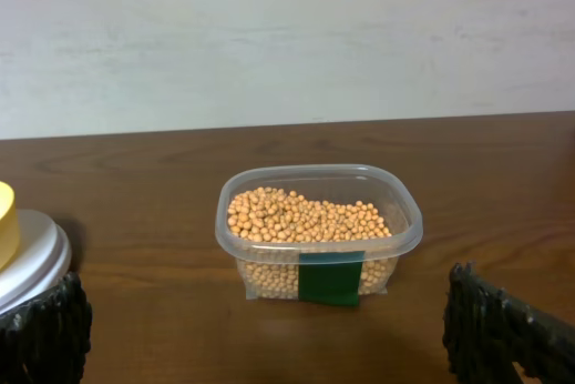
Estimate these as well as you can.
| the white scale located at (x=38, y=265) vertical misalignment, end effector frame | down 12cm |
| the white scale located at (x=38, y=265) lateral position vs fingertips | left 19cm |
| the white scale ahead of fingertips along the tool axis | 17cm |
